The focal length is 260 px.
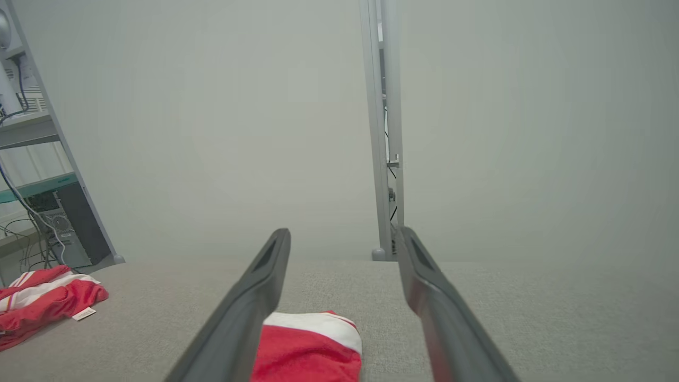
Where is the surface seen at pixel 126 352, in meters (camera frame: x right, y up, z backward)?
(-0.255, -0.169, -0.302)

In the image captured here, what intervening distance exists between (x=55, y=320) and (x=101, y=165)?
0.62 meters

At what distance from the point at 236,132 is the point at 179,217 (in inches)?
13.76

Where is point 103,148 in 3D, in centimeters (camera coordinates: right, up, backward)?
(-72.0, 18.9, -77.7)

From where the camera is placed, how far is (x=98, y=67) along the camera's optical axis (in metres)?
0.69

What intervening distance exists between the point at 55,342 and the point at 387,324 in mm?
442

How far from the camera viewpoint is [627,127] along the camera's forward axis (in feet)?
1.73

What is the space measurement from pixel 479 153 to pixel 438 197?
0.14 m

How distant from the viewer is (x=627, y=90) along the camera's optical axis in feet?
1.65

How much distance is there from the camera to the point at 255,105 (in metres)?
0.66

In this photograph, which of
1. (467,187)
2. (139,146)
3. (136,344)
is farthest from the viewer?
(139,146)

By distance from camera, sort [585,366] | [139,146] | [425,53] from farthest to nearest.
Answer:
1. [139,146]
2. [425,53]
3. [585,366]

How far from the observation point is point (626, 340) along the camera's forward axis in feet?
0.81

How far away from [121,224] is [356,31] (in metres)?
0.94

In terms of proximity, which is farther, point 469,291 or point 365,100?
point 365,100

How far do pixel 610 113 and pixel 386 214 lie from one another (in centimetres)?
52.3

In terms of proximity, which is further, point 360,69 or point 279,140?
point 279,140

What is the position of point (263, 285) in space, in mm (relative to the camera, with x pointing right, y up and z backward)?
(-23, -22, -78)

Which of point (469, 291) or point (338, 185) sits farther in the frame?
point (338, 185)

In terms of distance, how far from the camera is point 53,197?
1.29 m

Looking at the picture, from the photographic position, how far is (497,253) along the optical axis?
68.9 cm

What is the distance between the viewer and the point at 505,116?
57.0 cm

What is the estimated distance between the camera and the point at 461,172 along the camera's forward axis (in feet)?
2.08
